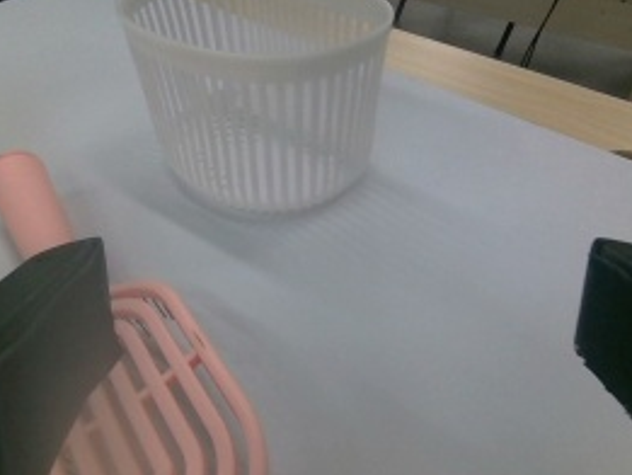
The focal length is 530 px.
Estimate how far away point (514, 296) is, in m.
0.234
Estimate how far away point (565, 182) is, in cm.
28.7
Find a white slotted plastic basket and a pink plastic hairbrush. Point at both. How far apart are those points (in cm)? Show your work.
White slotted plastic basket: pixel (257, 37), depth ≈ 30.7 cm
Pink plastic hairbrush: pixel (163, 449), depth ≈ 16.1 cm
Offset in the image plane ≈ 17.9 cm
Depth offset = 30.7 - 16.1 = 14.6 cm
Total distance = √(offset in the image plane² + depth offset²) = √(17.9² + 14.6²) = 23.1 cm
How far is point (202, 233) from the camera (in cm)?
27.0
